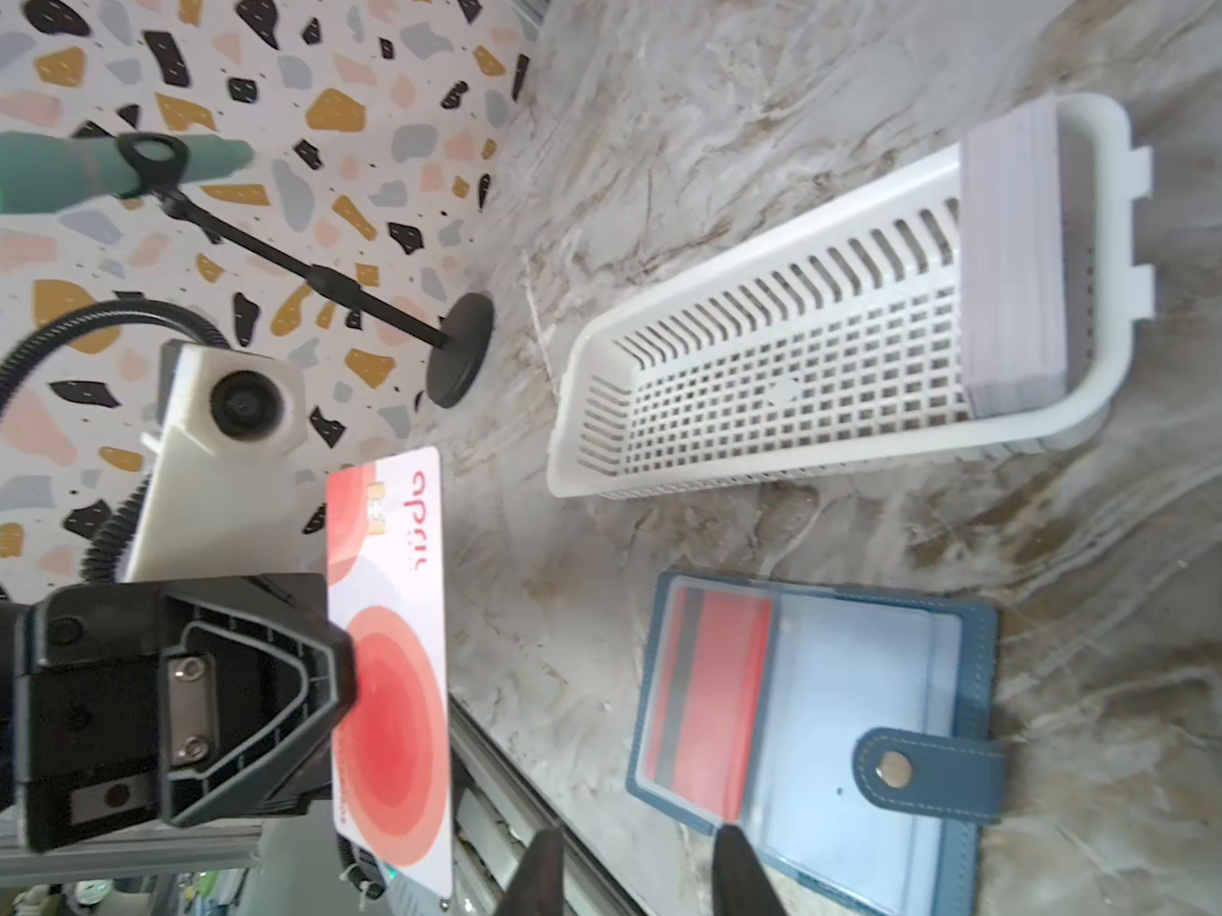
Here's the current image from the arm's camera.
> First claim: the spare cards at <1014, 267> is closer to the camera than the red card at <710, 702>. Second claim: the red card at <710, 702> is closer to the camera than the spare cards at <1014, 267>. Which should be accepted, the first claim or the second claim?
the first claim
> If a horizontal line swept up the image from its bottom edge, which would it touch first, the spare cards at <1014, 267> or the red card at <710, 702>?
the red card
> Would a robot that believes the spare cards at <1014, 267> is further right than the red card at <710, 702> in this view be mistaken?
no
